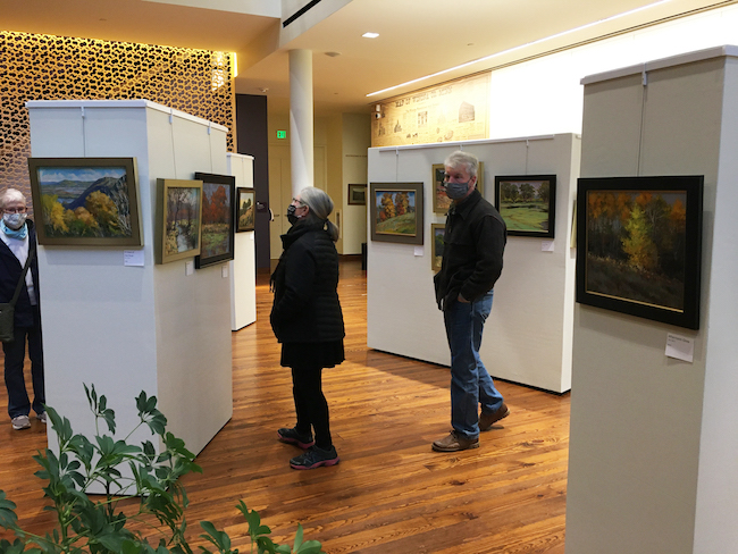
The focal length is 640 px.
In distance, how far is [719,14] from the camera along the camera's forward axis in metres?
7.71

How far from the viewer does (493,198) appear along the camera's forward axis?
21.1 feet

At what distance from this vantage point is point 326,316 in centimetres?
423

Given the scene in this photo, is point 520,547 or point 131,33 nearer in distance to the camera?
point 520,547

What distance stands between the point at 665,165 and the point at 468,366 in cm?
251

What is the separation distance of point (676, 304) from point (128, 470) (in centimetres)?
344

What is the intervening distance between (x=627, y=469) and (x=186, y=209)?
309cm

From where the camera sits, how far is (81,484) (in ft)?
3.70

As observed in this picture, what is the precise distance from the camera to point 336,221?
61.9 ft

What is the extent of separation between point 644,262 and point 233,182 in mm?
3480

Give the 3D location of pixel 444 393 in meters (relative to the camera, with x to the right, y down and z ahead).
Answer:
(0.73, 1.12, 6.17)

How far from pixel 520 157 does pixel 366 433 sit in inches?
118

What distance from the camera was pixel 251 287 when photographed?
31.6ft

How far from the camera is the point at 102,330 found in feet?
13.2

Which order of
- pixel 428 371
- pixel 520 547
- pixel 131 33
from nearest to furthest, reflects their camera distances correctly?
pixel 520 547, pixel 428 371, pixel 131 33

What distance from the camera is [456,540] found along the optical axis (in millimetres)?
3543

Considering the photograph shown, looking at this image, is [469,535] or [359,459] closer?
[469,535]

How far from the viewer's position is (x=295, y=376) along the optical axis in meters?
4.46

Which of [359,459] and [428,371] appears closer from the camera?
[359,459]

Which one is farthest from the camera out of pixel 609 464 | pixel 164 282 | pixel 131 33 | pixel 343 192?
pixel 343 192

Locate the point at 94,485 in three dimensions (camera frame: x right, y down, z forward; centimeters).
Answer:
(-180, 137, 419)

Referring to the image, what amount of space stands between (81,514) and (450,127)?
510 inches

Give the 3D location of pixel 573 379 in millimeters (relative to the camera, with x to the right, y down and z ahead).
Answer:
(957, 480, 2986)
